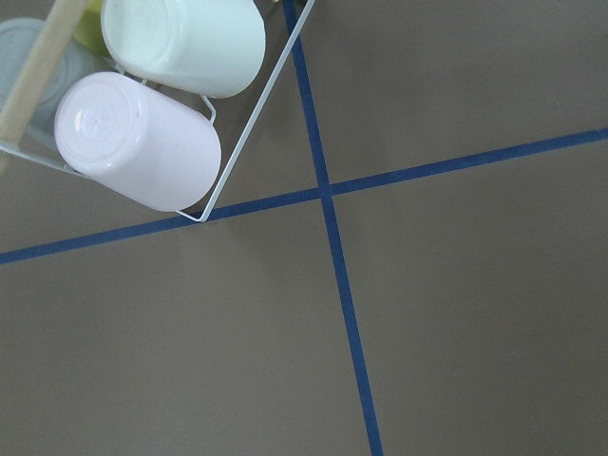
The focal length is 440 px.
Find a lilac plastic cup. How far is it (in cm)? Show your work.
Pixel: (138, 142)
Edge pixels: (60, 103), (214, 180)
Span in the image = √((214 − 60)² + (180 − 103)²) = 172 px
True span ≈ 10.0 cm
Distance = focal length × true span / span in the image = 440 × 10.0 / 172 = 25.6 cm
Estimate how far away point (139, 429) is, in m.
0.393
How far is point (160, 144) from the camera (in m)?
0.248
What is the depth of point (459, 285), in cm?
37.5
